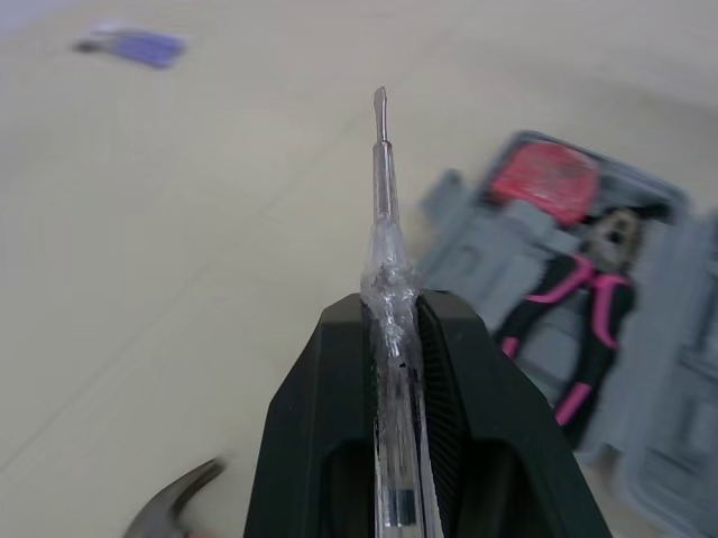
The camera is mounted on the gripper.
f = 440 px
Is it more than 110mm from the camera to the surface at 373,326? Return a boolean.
False
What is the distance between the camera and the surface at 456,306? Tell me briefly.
The depth is 84mm.
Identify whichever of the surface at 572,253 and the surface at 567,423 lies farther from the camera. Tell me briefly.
the surface at 572,253
